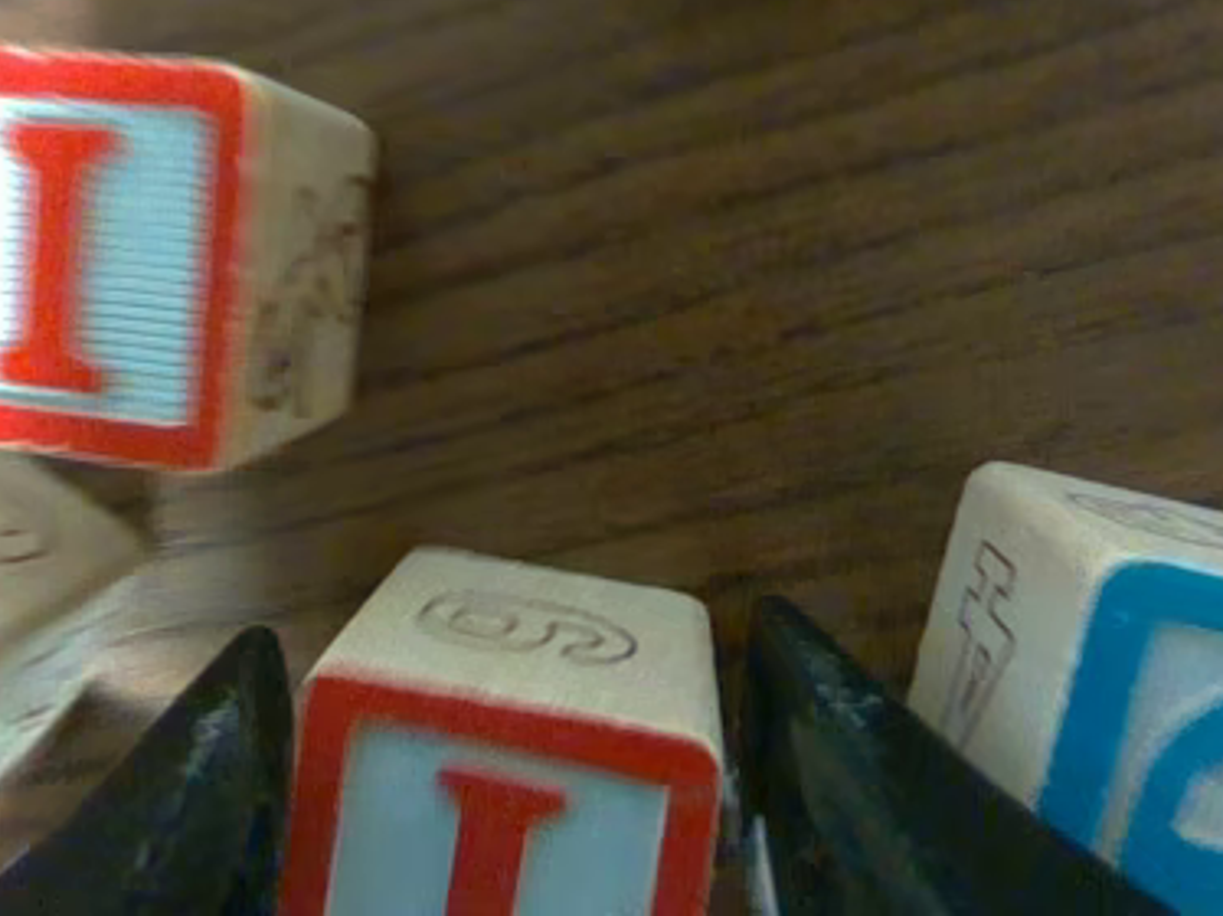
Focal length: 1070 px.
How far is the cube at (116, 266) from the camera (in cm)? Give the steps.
Physical size ≈ 2.9 cm
Endpoints: (101, 460), (134, 59)
Apparent size = √((134 − 101)² + (460 − 59)²) = 402 px
Distance = focal length × physical size ÷ apparent size = 1070 × 2.9 ÷ 402 = 7.7 cm
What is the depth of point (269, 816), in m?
0.085
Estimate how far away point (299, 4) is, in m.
0.105
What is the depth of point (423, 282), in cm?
10.4
